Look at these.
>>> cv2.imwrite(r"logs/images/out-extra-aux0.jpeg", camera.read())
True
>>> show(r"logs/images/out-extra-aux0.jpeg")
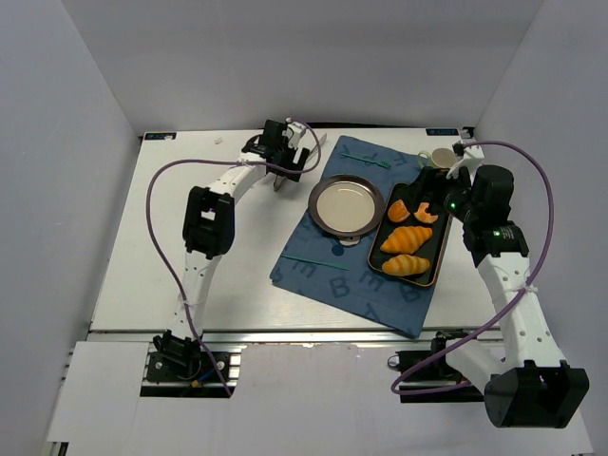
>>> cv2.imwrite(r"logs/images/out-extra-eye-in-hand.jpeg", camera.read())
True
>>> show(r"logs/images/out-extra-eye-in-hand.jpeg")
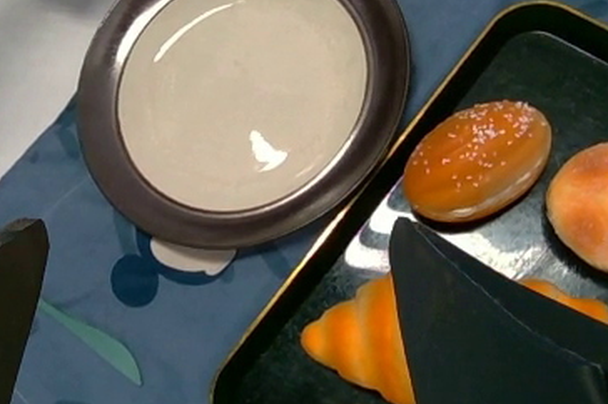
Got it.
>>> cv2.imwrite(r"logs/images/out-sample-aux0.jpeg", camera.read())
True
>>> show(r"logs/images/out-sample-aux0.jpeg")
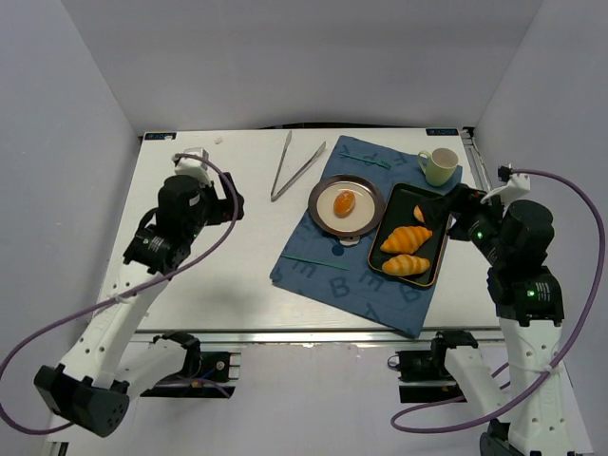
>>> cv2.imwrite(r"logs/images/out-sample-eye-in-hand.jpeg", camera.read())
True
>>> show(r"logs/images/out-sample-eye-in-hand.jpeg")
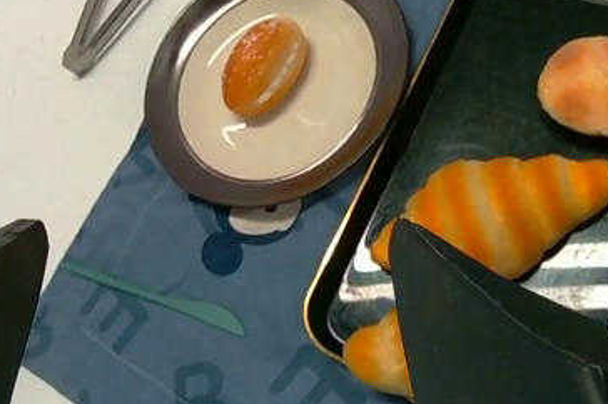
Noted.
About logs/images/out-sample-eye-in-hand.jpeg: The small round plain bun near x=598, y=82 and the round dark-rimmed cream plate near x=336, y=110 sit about 17.9 centimetres from each other.
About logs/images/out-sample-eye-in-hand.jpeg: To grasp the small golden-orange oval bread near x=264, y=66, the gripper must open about 5.7 centimetres.
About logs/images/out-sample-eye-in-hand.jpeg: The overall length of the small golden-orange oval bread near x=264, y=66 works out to 8.6 centimetres.
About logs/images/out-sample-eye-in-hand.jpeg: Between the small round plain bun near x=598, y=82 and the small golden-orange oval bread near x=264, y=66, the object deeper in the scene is the small golden-orange oval bread.
